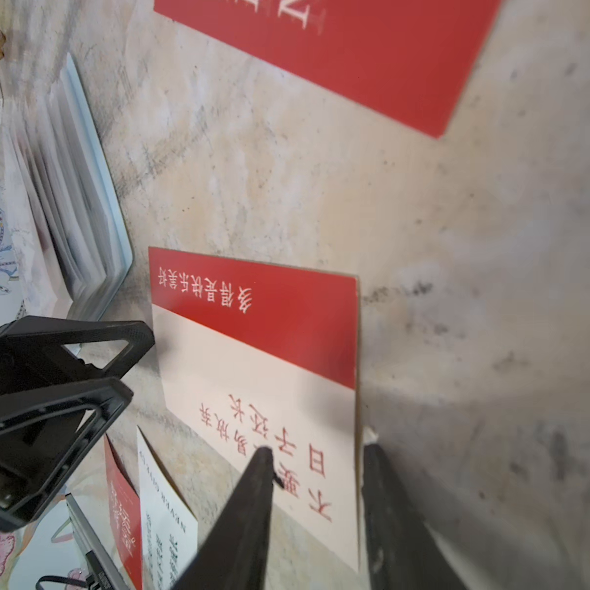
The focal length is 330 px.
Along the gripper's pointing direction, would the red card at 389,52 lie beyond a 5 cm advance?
No.
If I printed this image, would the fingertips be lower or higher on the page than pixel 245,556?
Higher.
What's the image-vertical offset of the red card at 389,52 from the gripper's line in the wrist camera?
9.8 cm up.
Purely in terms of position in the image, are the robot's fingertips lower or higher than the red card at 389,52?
Lower.
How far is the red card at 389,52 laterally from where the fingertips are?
1.6 cm right.
